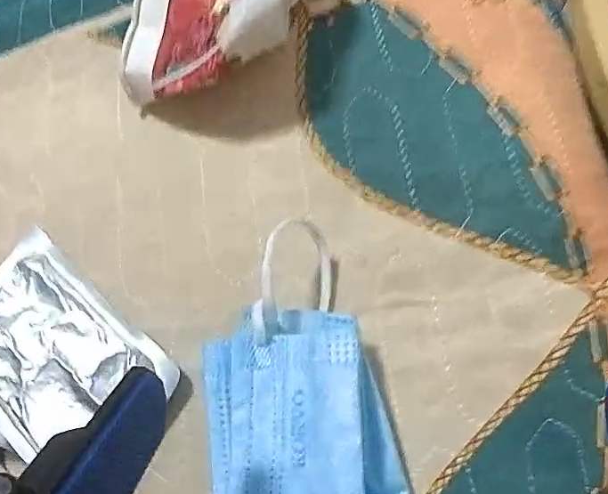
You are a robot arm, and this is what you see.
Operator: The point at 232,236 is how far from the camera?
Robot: 19.7 cm.
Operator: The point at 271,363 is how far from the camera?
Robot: 16.1 cm.
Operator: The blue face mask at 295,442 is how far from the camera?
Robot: 14.7 cm.
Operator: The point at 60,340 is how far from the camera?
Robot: 18.4 cm.
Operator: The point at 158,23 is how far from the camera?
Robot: 20.2 cm.
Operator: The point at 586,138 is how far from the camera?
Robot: 17.7 cm.
